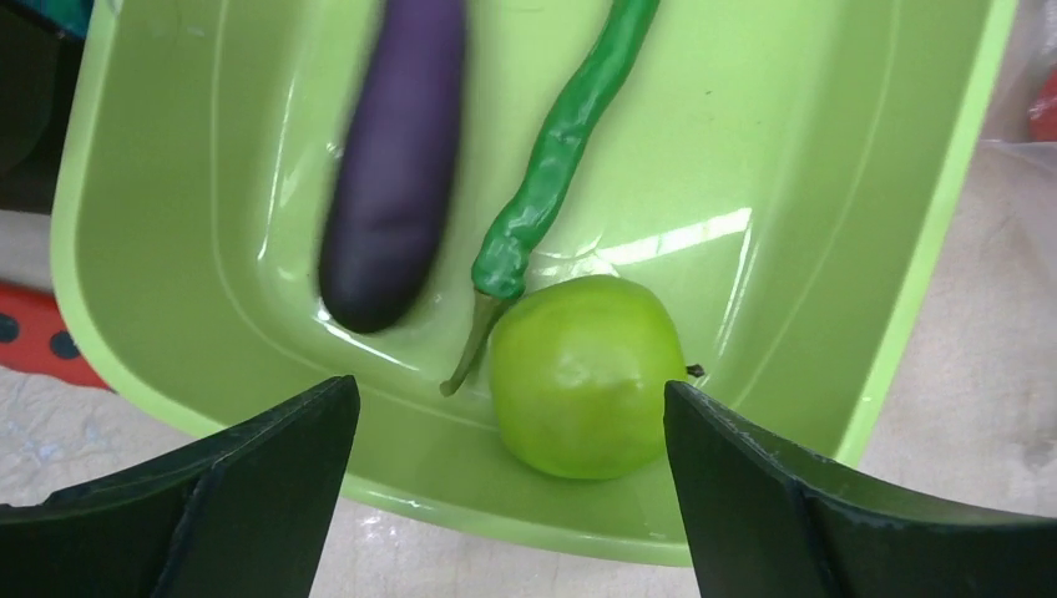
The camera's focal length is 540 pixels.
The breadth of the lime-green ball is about 7cm.
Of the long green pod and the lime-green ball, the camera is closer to the lime-green ball.
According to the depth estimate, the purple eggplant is 20cm from the camera.
